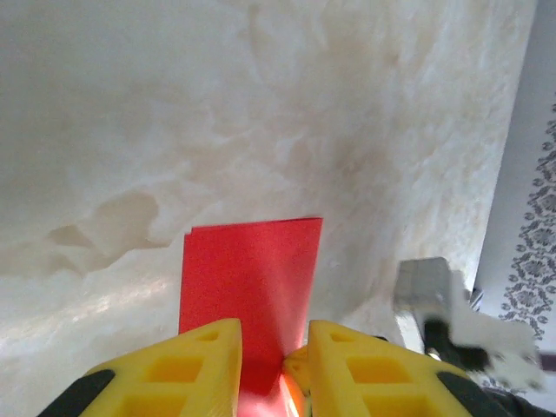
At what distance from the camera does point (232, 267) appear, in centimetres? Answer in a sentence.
Point (232, 267) has a depth from the camera of 17.9 cm.
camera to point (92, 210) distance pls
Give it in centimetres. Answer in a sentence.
From the viewpoint of this photo, point (92, 210) is 12.3 cm away.
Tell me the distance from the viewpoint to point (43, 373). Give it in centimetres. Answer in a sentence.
From the lens, point (43, 373) is about 12.4 cm away.
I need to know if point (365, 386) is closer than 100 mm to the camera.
yes
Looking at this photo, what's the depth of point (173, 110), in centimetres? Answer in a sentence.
In this image, the depth of point (173, 110) is roughly 13.6 cm.
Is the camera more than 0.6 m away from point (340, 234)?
no
